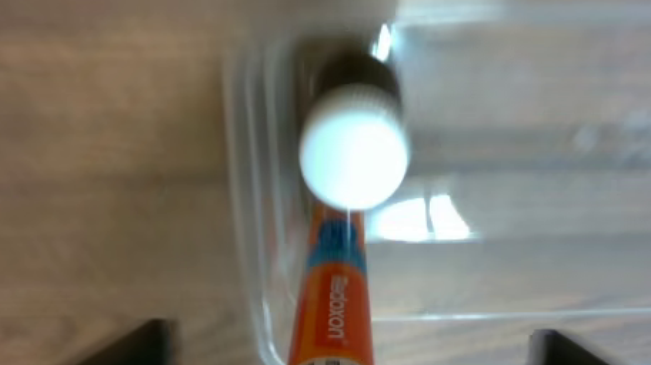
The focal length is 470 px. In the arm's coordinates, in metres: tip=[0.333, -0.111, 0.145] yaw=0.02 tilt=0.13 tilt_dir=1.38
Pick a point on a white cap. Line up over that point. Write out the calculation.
White cap: at (354, 146)
Where the gripper would land: (342, 153)
Offset right in the image ≈ 0.002 m
Offset up in the image ≈ 0.034 m
Image right, in the arm's axes = (cos(yaw), sin(yaw)) = (cos(0.02), sin(0.02)) = (1.000, 0.020)
Image up, in the arm's axes = (-sin(yaw), cos(yaw)) = (-0.020, 1.000)
Move = offset right * image right + offset up * image up = 0.002 * (1.000, 0.020) + 0.034 * (-0.020, 1.000) = (0.001, 0.034) m
Target = tip + move = (0.333, -0.111) + (0.001, 0.034) = (0.334, -0.077) m
Length of the move = sqrt(0.001^2 + 0.034^2) = 0.034 m
Already lined up (within 0.02 m)? 0.034 >= 0.02, so no
